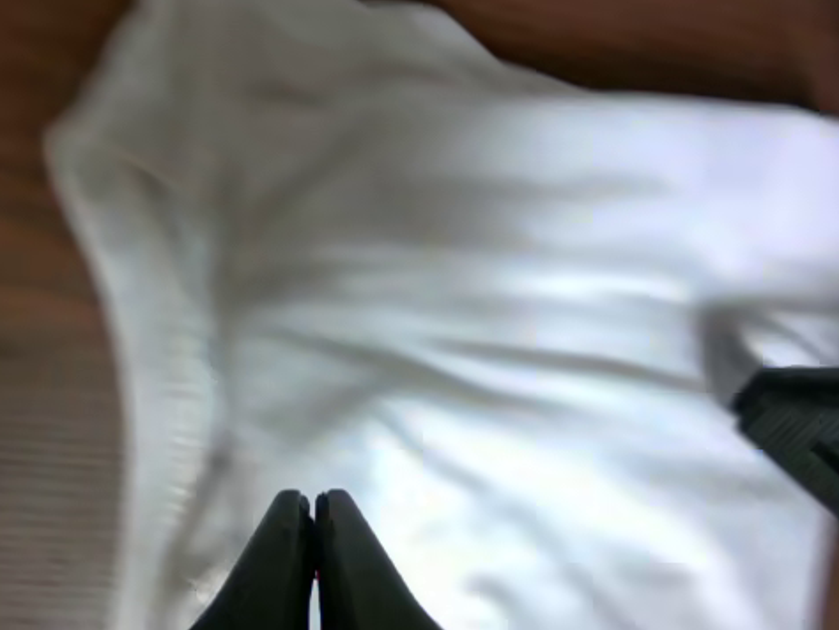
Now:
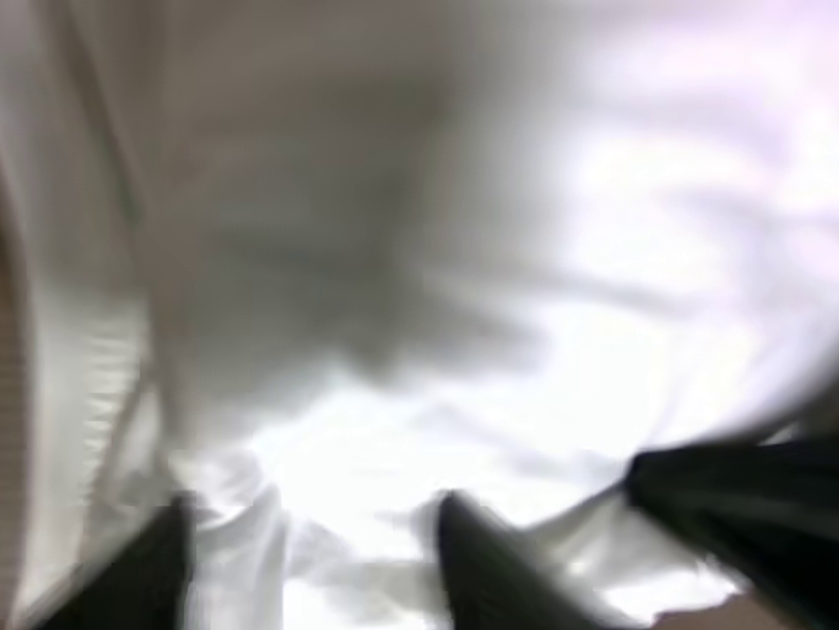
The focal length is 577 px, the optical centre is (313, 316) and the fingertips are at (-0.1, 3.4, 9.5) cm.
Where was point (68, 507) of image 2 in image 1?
[149, 575]
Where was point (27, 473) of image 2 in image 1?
[118, 551]
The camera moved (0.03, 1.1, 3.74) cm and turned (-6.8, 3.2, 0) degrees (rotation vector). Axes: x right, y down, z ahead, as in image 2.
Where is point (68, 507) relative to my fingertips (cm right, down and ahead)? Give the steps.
Match in image 1: (149, 575)
Lens distortion: small
With the camera's turn undone = (149, 575) rotated by (6.8, -3.2, 0) degrees = (122, 500)
Parallax in x = 122 − 68 = 54 px
Pixels from centre = 122 − 313 = -191 px
Depth = (focal length × move right − pixels from centre × move ahead) ÷ parallax = (577 × 0.03 − (-191) × 3.74) ÷ 54 = (17.31 − (-714.34)) ÷ 54 = 731.65 ÷ 54 = 13.5 cm
Right of the camera = (x − centre x) × depth ÷ focal length = (68 − 313) × 13.5 ÷ 577 = -5.7 cm
Down from the camera = (y − centre y) × depth ÷ focal length = (507 − 316) × 13.5 ÷ 577 = 4.5 cm
From the fingertips = (right, down, depth) − fingertips = (-5.7, 4.5, 13.5) − (-0.1, 3.4, 9.5) = (-5.6, 1.1, 4.0) cm
Between the fingers? no
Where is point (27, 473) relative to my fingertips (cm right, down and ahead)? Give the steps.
Match in image 1: (118, 551)
Lens distortion: small
With the camera's turn undone = (118, 551) rotated by (6.8, -3.2, 0) degrees = (90, 478)
Parallax in x = 90 − 27 = 63 px
Pixels from centre = 90 − 313 = -223 px
Depth = (focal length × move right − pixels from centre × move ahead) ÷ parallax = (577 × 0.03 − (-223) × 3.74) ÷ 63 = (17.31 − (-834.02)) ÷ 63 = 851.33 ÷ 63 = 13.5 cm
Right of the camera = (x − centre x) × depth ÷ focal length = (27 − 313) × 13.5 ÷ 577 = -6.7 cm
Down from the camera = (y − centre y) × depth ÷ focal length = (473 − 316) × 13.5 ÷ 577 = 3.7 cm
From the fingertips = (right, down, depth) − fingertips = (-6.7, 3.7, 13.5) − (-0.1, 3.4, 9.5) = (-6.6, 0.3, 4.0) cm
Between the fingers? no
